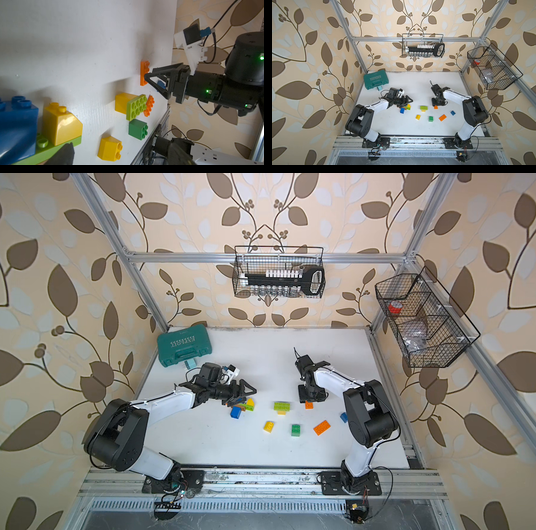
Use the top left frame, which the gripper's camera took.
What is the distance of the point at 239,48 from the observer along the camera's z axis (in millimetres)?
210

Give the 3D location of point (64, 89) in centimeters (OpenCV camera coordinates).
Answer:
(-8.5, 0.9, 13.4)

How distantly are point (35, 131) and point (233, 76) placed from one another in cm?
30.2

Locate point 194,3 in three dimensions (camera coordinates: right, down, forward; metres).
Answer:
(0.305, -0.368, 0.605)

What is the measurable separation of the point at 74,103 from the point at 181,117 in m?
0.729

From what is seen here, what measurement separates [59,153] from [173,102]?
0.746 m

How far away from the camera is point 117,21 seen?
0.684ft

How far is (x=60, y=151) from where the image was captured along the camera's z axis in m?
0.076

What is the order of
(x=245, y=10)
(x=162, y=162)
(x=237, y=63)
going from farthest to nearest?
(x=162, y=162)
(x=245, y=10)
(x=237, y=63)

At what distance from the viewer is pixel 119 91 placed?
0.794 ft

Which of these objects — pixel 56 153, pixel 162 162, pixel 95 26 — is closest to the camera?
pixel 56 153

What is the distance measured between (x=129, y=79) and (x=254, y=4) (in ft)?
2.051

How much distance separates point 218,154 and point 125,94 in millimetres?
383

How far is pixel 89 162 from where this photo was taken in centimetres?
18.9

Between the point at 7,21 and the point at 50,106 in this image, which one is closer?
the point at 7,21

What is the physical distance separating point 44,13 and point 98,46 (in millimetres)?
76

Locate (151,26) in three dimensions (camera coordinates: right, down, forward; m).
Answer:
(0.053, -0.153, 0.341)

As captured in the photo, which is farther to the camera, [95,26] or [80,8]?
[95,26]

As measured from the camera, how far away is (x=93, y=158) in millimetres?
197

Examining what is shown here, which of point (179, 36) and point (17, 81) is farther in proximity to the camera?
point (179, 36)

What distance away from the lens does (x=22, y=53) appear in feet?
0.314

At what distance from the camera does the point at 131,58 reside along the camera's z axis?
267 mm

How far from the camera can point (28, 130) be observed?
0.081 m
